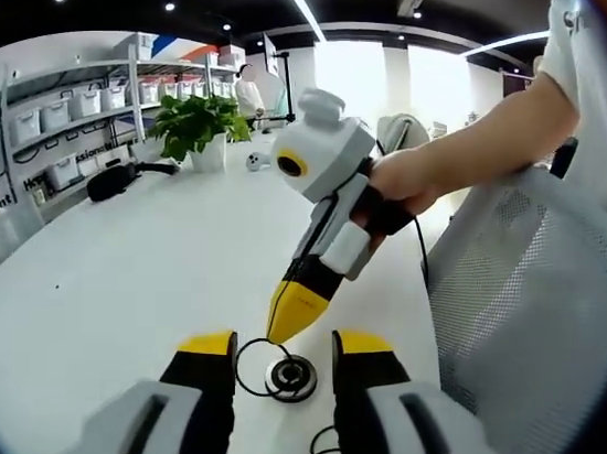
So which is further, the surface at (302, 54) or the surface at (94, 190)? the surface at (302, 54)
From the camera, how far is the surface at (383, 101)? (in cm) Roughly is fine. ~468 centimetres
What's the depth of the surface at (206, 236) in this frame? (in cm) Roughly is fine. ~38 centimetres
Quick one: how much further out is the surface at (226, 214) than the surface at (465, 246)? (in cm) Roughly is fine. ~22 centimetres
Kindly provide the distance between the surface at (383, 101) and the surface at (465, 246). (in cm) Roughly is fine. ~559 centimetres
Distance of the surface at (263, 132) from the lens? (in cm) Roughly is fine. ~159 centimetres
